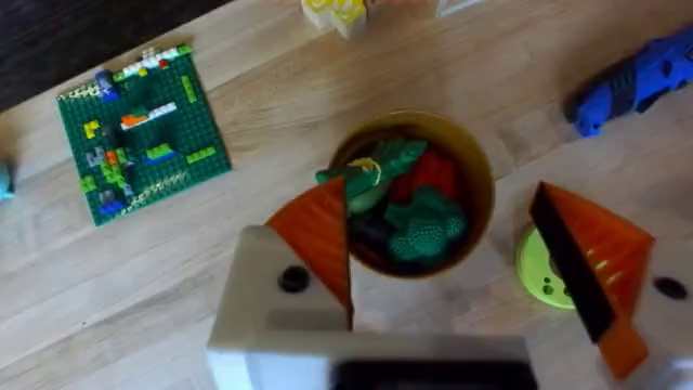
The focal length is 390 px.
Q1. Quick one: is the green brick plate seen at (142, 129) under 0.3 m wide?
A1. yes

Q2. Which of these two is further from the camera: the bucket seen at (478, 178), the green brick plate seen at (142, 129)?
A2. the green brick plate

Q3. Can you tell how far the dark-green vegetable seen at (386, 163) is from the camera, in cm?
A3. about 36.6 cm

